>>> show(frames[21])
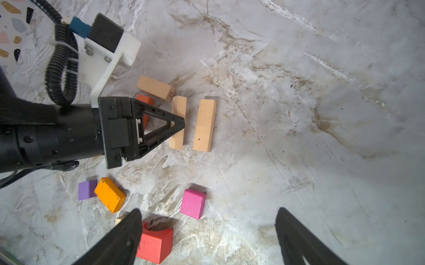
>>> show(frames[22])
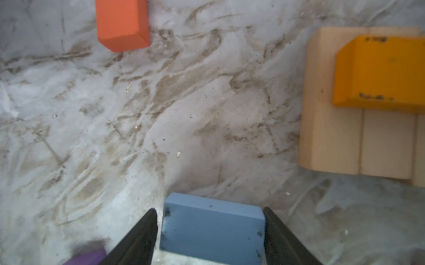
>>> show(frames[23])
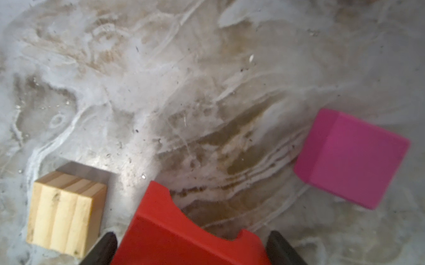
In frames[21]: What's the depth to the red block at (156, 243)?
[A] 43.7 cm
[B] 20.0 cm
B
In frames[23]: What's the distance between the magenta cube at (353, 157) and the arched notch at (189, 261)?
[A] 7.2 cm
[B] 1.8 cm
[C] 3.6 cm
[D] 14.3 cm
A
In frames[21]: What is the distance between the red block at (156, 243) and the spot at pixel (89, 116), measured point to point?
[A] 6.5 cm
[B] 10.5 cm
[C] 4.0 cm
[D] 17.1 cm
D
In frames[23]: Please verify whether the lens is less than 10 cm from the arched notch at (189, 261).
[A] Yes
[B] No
A
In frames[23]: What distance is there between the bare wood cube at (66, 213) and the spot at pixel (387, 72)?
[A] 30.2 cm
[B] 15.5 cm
B
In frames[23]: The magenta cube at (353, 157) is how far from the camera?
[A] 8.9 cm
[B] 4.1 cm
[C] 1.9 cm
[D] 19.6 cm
A
